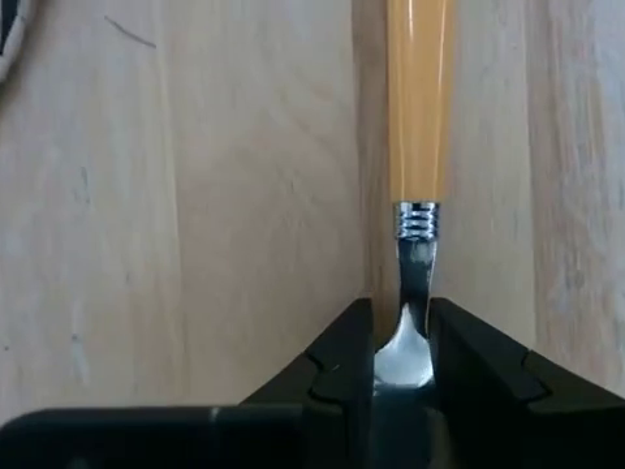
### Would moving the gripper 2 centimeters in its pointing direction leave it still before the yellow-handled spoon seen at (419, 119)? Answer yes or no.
no

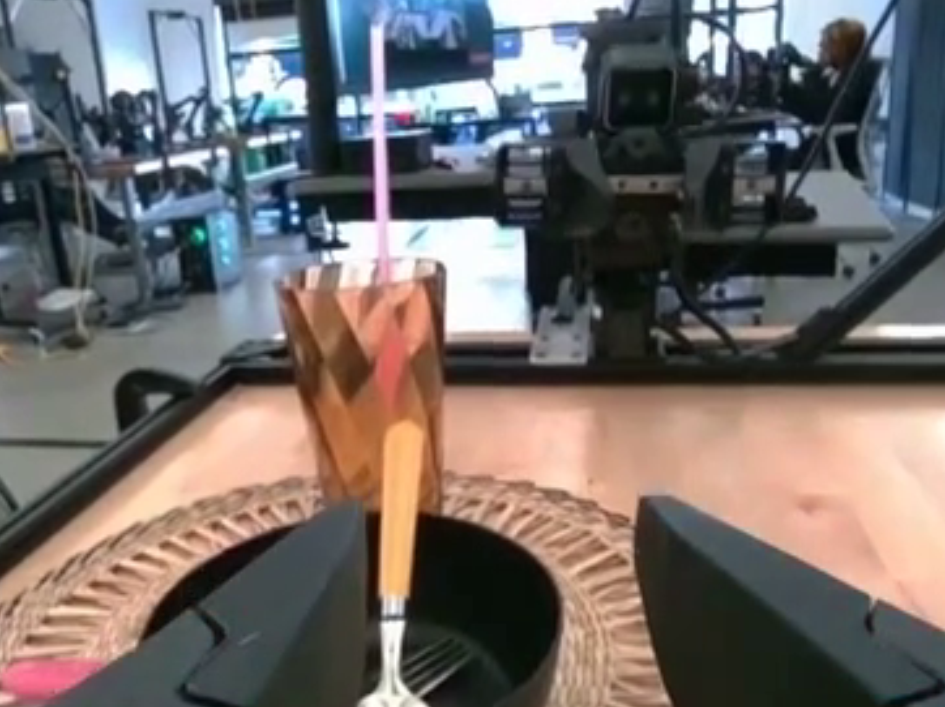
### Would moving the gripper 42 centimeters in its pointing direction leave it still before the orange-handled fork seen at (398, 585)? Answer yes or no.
no

